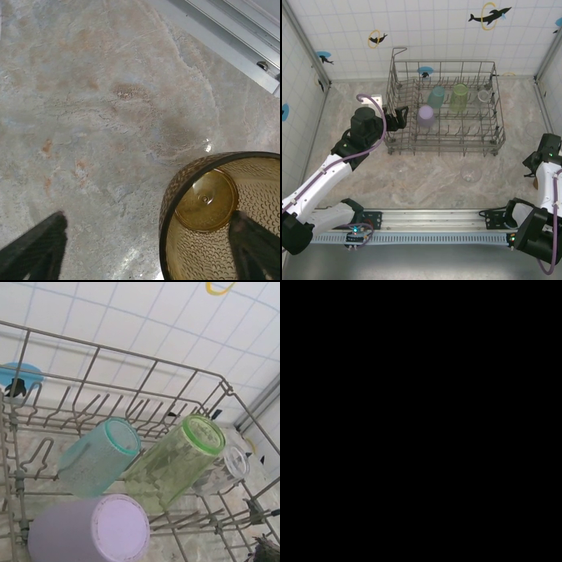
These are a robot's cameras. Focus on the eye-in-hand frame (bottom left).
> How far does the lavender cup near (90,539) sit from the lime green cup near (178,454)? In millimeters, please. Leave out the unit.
184
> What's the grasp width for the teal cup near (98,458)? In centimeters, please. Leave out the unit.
6.7
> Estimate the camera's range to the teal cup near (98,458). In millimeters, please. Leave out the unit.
377
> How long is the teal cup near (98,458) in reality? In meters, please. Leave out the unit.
0.118
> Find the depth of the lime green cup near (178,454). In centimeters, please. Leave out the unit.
39.1
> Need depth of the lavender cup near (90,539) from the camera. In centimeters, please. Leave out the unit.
25.7
